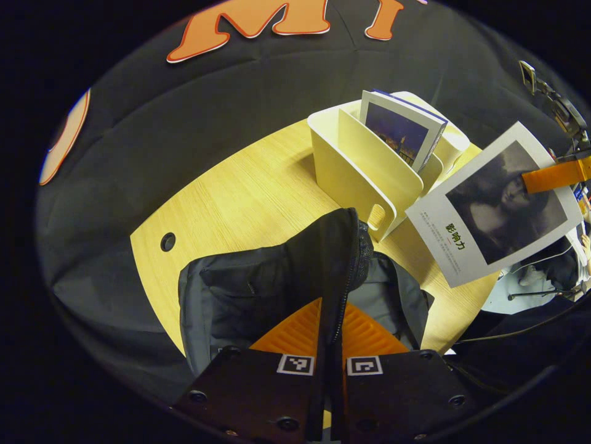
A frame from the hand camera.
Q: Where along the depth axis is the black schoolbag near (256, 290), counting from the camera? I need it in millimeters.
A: Around 295mm
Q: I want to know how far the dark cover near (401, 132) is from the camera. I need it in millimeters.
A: Around 265mm
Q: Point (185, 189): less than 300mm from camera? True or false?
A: False
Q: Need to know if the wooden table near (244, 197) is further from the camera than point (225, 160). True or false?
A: False
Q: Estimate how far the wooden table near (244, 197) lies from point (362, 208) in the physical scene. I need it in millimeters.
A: Around 277mm
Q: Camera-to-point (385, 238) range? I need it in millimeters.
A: Around 358mm
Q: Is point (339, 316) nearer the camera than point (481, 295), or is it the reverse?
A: Point (339, 316)
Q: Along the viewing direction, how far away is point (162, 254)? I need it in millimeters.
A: Around 426mm
